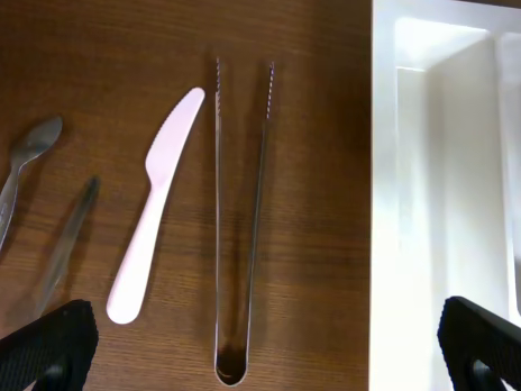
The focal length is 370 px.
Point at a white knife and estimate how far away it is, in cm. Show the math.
Pixel: (153, 211)
Edge pixels: (116, 323), (184, 96)
Size in pixels = sqrt((184 - 116)^2 + (323 - 96)^2) = 237 px
Real size ≈ 16.5 cm
Distance = focal length * real size / size in pixels = 370 * 16.5 / 237 = 25.8 cm
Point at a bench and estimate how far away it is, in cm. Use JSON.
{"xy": [135, 32], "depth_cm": 27.9}
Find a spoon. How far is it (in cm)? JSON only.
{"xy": [7, 211], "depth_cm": 24.5}
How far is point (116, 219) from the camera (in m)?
0.25
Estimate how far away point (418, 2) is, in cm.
25.3
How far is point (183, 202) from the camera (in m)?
0.26
